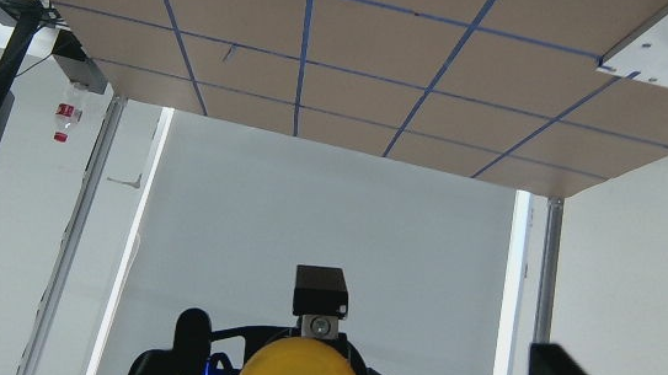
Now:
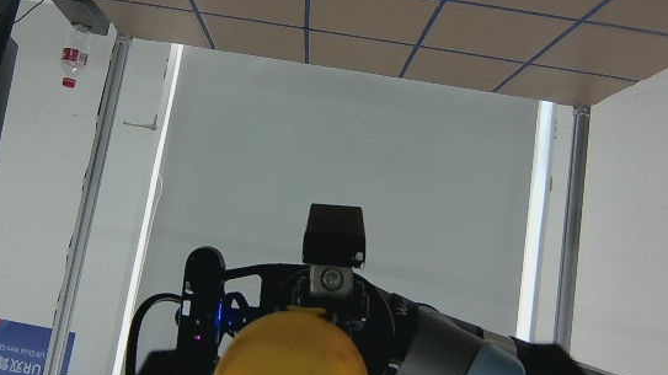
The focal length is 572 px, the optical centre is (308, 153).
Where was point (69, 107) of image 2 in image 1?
[57, 160]
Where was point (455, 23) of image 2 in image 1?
[438, 112]
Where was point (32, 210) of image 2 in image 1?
[4, 260]
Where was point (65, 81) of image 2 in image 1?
[57, 135]
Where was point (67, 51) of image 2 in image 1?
[62, 106]
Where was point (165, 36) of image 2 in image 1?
[159, 100]
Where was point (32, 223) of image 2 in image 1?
[2, 273]
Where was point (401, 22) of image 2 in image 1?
[387, 107]
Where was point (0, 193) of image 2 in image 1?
out of view
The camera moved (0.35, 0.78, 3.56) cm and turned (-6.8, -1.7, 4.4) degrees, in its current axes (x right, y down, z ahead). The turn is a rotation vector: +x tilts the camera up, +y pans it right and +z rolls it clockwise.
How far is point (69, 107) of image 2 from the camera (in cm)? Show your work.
In image 1: (57, 160)
Lens distortion: small
Corrected for the turn = (57, 160) rotated by (6.8, 1.7, -4.4) degrees = (75, 111)
Shift in x = 75 - 69 = 6 px, too small to triangulate
Depth ~ 256.6 cm
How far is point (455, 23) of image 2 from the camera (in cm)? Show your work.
In image 1: (438, 112)
Lens distortion: small
Corrected for the turn = (438, 112) rotated by (6.8, 1.7, -4.4) degrees = (452, 32)
Shift in y = 32 - 23 = 9 px, too small to triangulate
Depth ~ 108.4 cm
